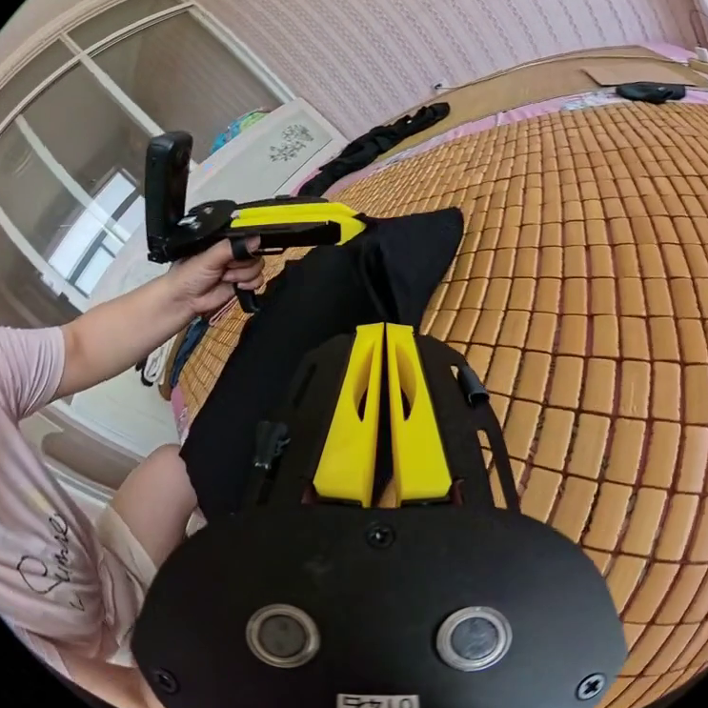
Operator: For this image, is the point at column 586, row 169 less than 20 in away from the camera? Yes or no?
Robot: Yes
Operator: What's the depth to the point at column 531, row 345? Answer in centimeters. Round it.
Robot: 18 cm
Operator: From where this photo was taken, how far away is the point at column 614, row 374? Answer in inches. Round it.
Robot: 5 in
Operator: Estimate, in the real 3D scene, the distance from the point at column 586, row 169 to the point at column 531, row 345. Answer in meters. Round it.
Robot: 0.28 m
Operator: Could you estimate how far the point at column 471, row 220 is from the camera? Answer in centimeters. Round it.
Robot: 30 cm
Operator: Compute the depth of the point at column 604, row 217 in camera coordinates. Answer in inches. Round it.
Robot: 7 in
